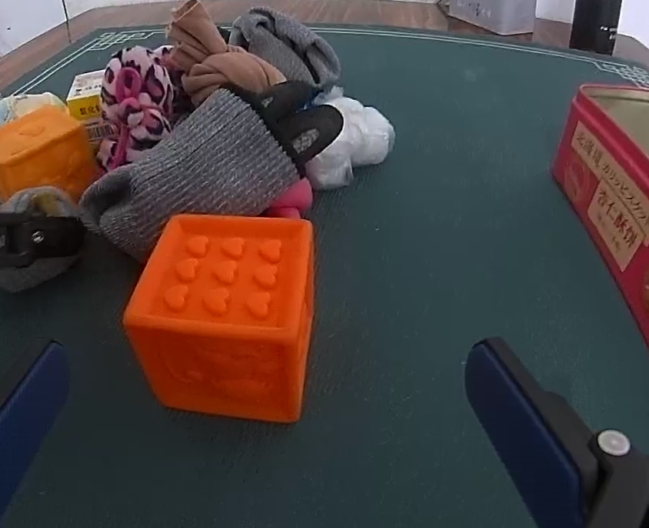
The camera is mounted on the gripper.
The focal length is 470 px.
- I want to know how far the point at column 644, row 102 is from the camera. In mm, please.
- 257 millimetres
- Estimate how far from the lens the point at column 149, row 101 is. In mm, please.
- 220 millimetres
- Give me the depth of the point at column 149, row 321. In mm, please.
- 130 millimetres
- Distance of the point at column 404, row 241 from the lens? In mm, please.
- 234 millimetres
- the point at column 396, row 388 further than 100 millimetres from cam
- Yes
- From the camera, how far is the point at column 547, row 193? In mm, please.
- 266 millimetres
